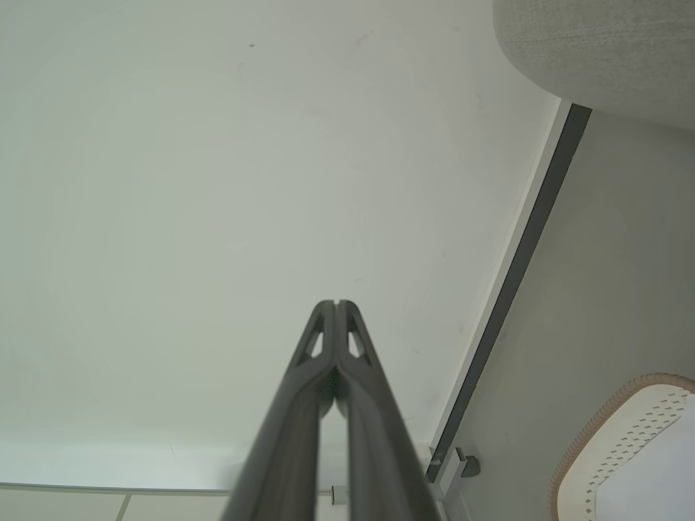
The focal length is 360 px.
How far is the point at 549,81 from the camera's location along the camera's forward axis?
339 millimetres

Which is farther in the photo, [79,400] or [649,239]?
[79,400]

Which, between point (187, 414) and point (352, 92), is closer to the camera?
point (352, 92)

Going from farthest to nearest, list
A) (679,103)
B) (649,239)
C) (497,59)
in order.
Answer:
(497,59)
(649,239)
(679,103)

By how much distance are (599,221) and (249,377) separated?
821 millimetres

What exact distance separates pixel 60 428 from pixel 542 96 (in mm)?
1397

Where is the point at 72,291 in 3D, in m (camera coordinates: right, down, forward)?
(-0.584, 0.064, 0.721)

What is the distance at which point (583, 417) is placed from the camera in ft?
1.95

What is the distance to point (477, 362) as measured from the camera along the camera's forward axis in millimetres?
910

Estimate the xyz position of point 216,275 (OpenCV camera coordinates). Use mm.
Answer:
(-276, 31, 739)

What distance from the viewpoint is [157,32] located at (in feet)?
1.76

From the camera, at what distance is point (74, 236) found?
66.9 centimetres

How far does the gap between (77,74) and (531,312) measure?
0.94m

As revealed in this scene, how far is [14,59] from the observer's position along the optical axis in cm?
52.7

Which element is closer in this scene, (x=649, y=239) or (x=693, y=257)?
(x=693, y=257)

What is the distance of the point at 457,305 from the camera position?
828 millimetres

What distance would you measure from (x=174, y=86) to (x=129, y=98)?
77 mm

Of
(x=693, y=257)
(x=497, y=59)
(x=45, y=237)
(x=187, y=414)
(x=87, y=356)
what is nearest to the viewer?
(x=693, y=257)

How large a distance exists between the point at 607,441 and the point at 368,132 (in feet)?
1.87

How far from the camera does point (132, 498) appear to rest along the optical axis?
82.9cm

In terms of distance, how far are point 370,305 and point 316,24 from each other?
20.87 inches

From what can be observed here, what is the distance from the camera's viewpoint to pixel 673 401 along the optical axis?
36.9 cm

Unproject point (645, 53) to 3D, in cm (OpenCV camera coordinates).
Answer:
(17.3, -12.1, 20.7)
